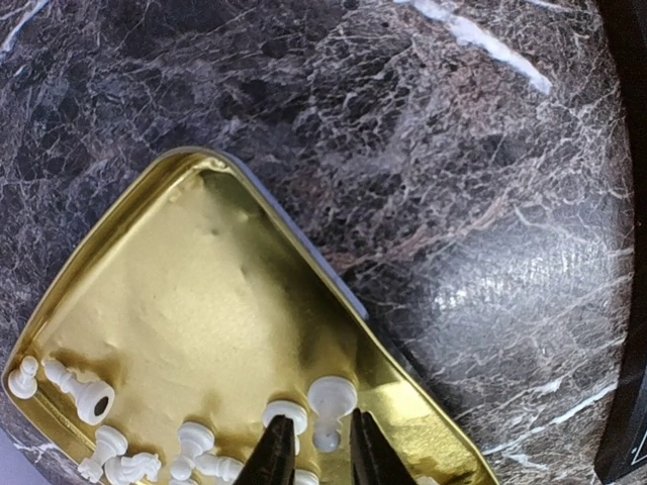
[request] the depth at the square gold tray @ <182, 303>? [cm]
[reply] That's 10.0 cm.
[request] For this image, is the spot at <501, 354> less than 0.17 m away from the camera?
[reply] Yes.
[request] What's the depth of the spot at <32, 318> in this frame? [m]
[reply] Its depth is about 0.097 m.
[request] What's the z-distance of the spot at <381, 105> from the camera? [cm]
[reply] Around 7.8 cm.
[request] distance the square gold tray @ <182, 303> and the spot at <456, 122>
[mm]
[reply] Close to 92 mm.
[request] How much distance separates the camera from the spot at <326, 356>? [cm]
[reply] Its depth is about 10.1 cm.
